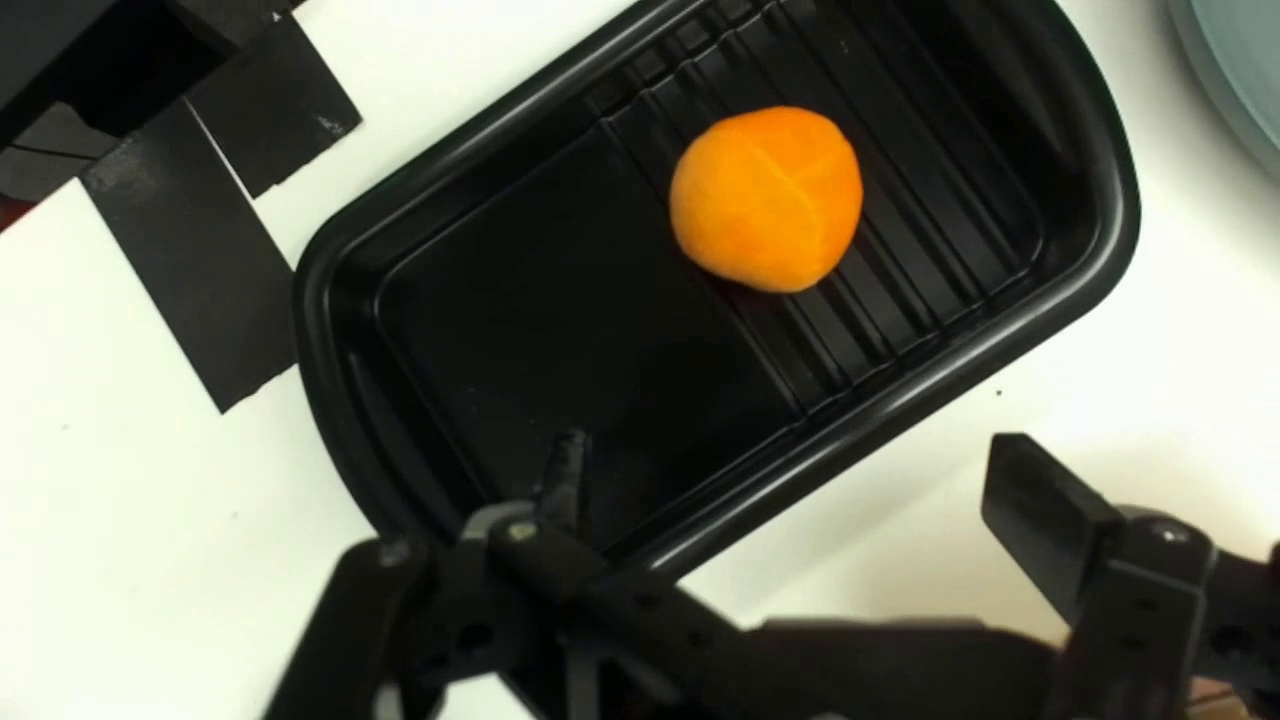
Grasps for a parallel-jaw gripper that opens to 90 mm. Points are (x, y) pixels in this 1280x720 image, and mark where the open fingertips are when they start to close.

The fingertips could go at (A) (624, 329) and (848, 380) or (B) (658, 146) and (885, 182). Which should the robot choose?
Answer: B

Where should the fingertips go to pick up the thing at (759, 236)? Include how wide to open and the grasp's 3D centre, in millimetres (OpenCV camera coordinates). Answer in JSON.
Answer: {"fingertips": [[644, 176], [881, 246]], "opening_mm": 78, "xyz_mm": [37, -48, 232]}

